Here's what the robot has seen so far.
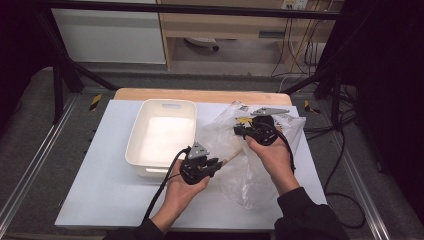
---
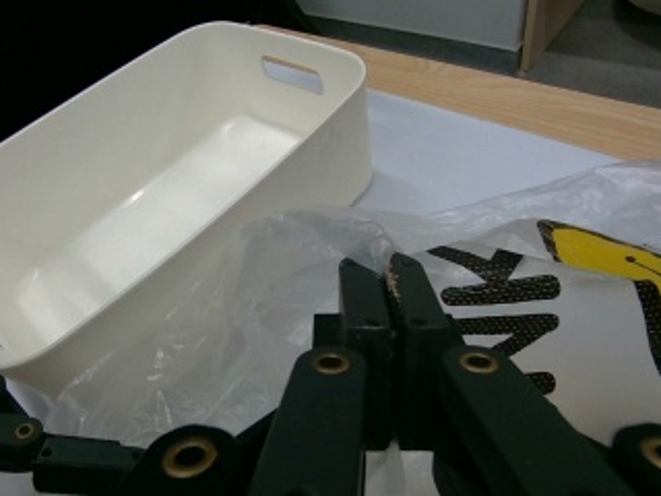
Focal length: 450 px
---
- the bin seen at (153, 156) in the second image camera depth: 0.401 meters
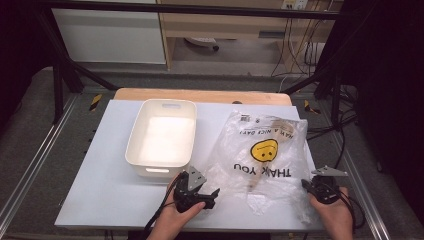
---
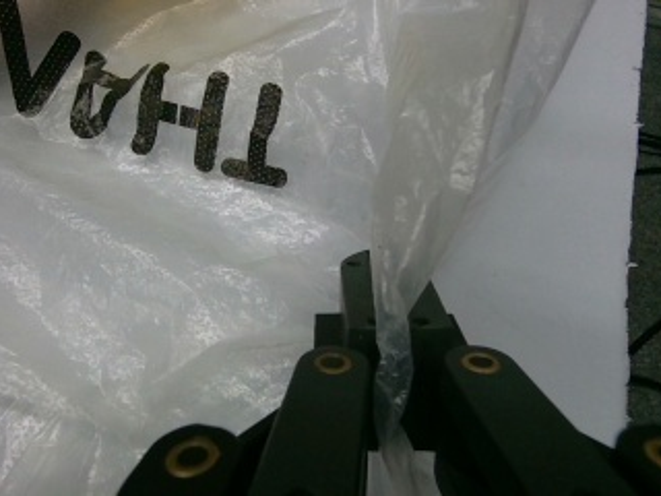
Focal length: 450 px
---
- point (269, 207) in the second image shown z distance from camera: 0.253 meters
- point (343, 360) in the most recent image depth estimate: 0.070 meters
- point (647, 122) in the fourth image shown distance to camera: 0.927 meters
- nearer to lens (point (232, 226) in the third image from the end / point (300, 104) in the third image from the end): Point (232, 226) in the third image from the end
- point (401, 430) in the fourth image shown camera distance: 0.075 meters
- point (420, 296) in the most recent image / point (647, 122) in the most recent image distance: 1.093 meters
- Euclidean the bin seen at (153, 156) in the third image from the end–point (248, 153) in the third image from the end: 0.084 meters
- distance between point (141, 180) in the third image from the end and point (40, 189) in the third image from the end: 0.080 meters
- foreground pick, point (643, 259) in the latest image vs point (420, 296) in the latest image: Point (420, 296) in the latest image
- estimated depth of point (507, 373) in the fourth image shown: 0.066 meters
